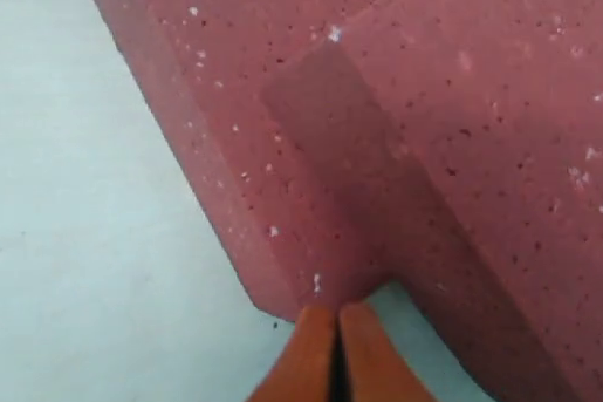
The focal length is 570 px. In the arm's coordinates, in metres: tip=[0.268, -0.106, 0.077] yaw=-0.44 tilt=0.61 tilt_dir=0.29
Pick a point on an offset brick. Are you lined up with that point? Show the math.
Offset brick: at (500, 120)
Spot straight below the gripper: (212, 295)
Gap right in the picture ≈ 0.028 m
Gap up in the picture ≈ 0.048 m
Picture right, in the arm's axes = (cos(yaw), sin(yaw)) = (cos(-0.44), sin(-0.44)) = (0.905, -0.426)
Picture up, in the arm's axes = (-sin(yaw), cos(yaw)) = (0.426, 0.905)
Move = gap right * picture right + gap up * picture up = 0.028 * (0.905, -0.426) + 0.048 * (0.426, 0.905) = (0.046, 0.032) m
Target = tip + move = (0.268, -0.106) + (0.046, 0.032) = (0.314, -0.074) m
Distance to move = sqrt(0.046^2 + 0.032^2) = 0.056 m
Lined up (within 0.02 m)? 0.056 >= 0.02, so no
